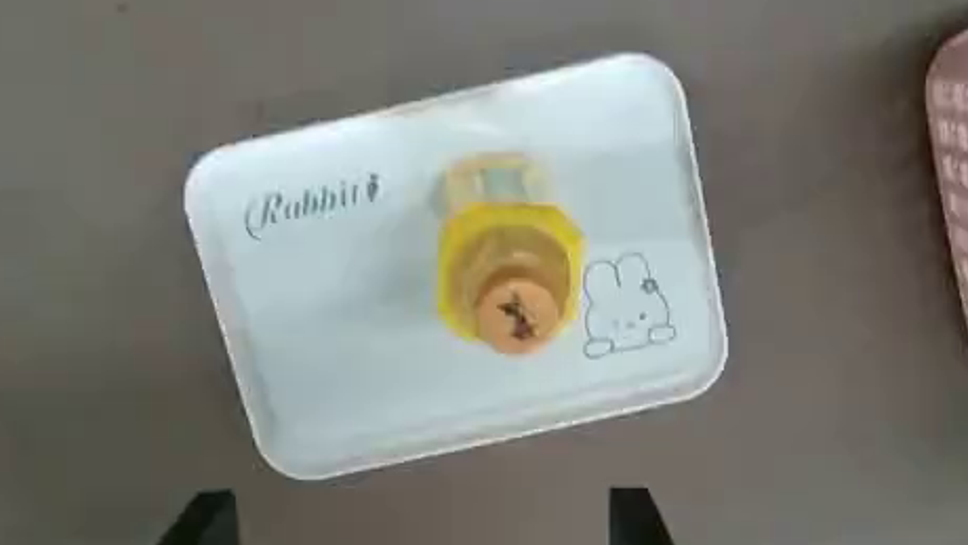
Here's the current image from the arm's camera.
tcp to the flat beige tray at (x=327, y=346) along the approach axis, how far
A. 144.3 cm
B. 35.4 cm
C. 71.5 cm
B
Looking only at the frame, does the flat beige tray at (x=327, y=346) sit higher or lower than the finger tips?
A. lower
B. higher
B
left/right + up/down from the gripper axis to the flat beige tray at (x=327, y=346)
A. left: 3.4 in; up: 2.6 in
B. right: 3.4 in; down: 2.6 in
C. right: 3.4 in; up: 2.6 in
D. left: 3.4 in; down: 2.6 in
D
